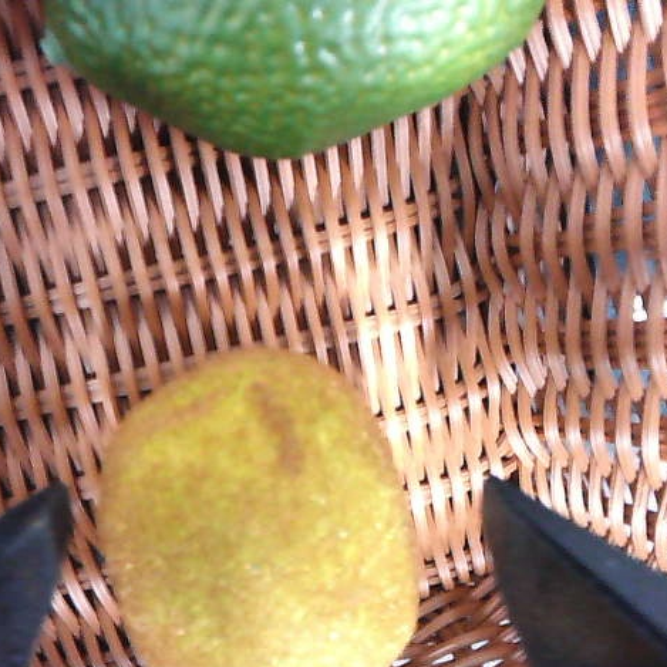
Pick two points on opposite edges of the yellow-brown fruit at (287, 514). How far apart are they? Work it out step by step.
Actual span: about 5.3 cm
Opposite edges: (97, 514), (408, 514)
Apparent span = 408 - 97 = 311 px
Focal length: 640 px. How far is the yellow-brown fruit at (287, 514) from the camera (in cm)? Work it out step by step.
Depth = focal length * actual span / apparent span = 640 * 5.3 / 311 = 10.9 cm
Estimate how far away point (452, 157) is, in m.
0.141
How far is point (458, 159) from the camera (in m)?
0.139
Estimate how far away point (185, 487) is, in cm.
10.3
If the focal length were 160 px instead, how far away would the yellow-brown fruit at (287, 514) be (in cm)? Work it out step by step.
Depth = focal length * actual span / apparent span = 160 * 5.3 / 311 = 2.7 cm
